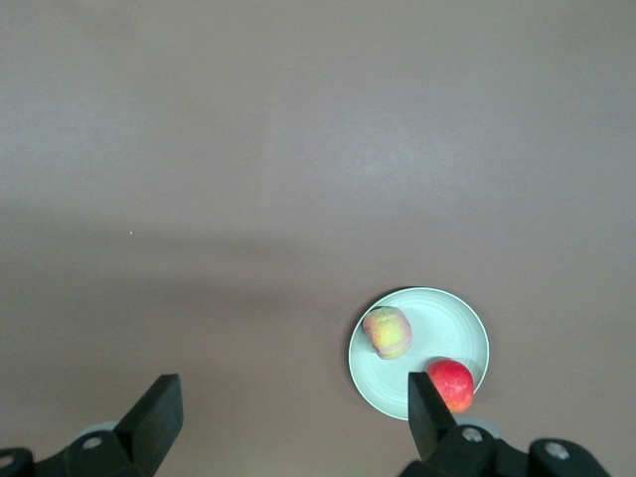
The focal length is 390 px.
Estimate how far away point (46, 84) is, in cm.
59.2
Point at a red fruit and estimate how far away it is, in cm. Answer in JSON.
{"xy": [453, 382], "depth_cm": 57.0}
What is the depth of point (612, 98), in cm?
57.7
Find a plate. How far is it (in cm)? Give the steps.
Position in the image: (449, 330)
Edge pixels: (352, 375), (481, 323)
Size in pixels = sqrt((481 - 352)**2 + (375 - 323)**2) = 139 px
Real size ~ 22.3 cm
Distance from the camera = focal length * real size / size in pixels = 390 * 22.3 / 139 = 62.6 cm
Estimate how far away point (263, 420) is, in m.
0.656
